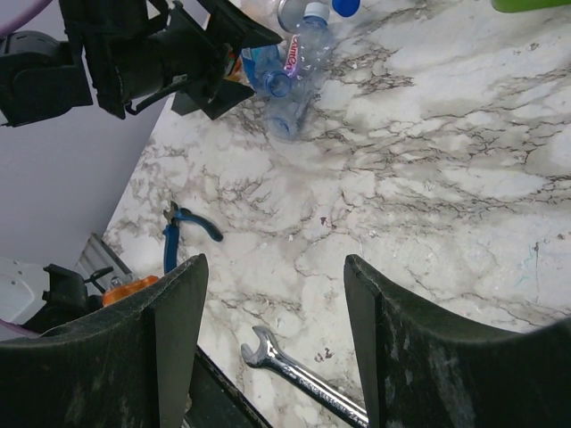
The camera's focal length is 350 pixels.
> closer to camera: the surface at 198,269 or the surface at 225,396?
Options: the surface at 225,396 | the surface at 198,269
the surface at 198,269
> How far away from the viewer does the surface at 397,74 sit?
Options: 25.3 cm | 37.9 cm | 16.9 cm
37.9 cm
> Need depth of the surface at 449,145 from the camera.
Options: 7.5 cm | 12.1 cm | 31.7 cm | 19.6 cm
31.7 cm
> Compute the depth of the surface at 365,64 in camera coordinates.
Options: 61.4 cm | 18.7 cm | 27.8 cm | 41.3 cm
41.3 cm
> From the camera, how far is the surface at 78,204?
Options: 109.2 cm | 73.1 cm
73.1 cm
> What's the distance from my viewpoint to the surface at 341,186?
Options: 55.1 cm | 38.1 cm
38.1 cm
